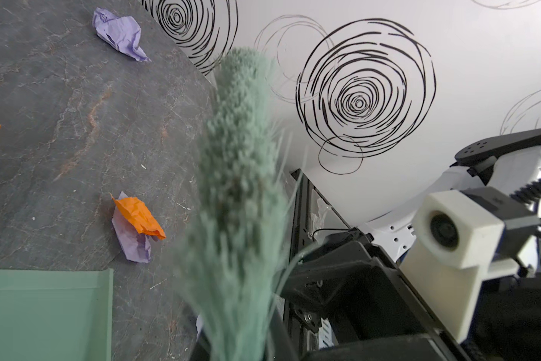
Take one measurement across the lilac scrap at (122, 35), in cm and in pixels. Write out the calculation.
Real size ~ 6.4 cm
Endpoints: (115, 49), (132, 17)
Size in pixels = sqrt((132 - 115)**2 + (49 - 17)**2) = 36 px
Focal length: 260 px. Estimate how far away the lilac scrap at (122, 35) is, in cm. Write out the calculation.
Distance from the camera = focal length * real size / size in pixels = 260 * 6.4 / 36 = 46.2 cm
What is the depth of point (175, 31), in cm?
67.3
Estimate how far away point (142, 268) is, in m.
0.30
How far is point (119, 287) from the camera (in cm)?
27.6
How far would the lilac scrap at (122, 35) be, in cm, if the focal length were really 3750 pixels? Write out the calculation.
Distance from the camera = focal length * real size / size in pixels = 3750 * 6.4 / 36 = 666.7 cm
